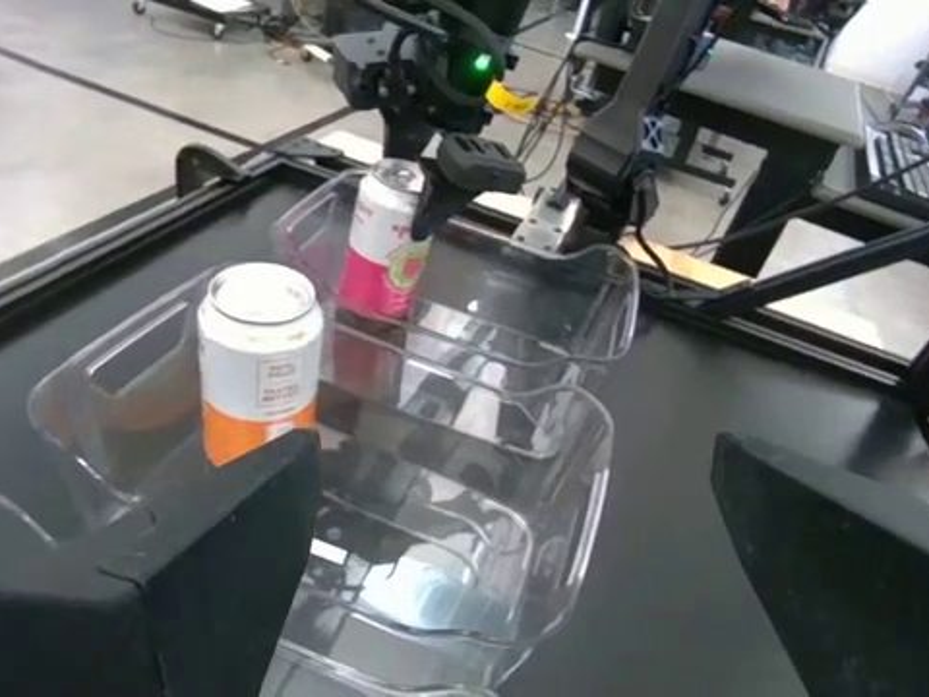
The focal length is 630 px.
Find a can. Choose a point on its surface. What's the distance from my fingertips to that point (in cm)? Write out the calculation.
Where the fingertips would meet: pixel (525, 465), depth ~ 11.0 cm
Can: pixel (382, 248), depth ~ 49.1 cm
Forward = object depth - fingertip depth = 49.1 - 11.0 = 38.1 cm
Right of the fingertips ~ -7.7 cm
Down from the fingertips ~ -10.3 cm
Straight-line distance = sqrt(forward**2 + right**2 + down**2) = sqrt(38.1**2 + (-7.7)**2 + (-10.3)**2) = 40.2 cm
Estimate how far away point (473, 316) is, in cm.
59.3
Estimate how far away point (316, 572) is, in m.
0.348
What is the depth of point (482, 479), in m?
0.429
